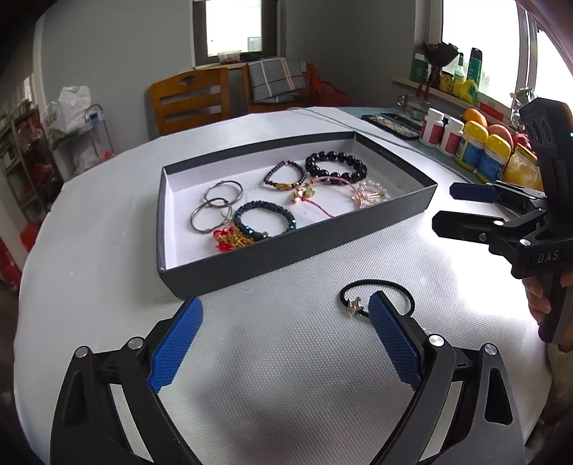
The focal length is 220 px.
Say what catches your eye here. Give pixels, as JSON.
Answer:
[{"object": "black hair tie", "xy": [385, 290]}]

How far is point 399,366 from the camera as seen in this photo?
0.226 feet

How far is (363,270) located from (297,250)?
61mm

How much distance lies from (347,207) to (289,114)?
39.3cm

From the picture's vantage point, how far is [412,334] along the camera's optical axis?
0.071 meters

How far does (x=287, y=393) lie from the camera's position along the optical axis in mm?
113

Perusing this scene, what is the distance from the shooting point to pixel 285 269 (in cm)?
18.3

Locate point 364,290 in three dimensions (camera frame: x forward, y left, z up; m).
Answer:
(0.167, -0.063, -0.044)

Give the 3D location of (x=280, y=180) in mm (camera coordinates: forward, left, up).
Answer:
(272, 7, 71)

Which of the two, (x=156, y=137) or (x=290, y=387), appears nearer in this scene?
(x=290, y=387)

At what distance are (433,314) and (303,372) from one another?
0.383 feet

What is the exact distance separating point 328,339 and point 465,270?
167 mm

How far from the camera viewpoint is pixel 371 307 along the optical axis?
10.6 cm

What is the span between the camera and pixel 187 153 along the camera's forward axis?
35.3 cm

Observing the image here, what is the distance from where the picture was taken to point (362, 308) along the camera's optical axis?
0.151 meters

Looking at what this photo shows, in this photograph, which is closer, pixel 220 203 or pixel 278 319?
pixel 278 319

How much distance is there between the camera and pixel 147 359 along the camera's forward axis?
0.061 meters

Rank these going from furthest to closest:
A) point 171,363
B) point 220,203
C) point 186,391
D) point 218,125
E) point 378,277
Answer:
point 218,125, point 220,203, point 378,277, point 186,391, point 171,363
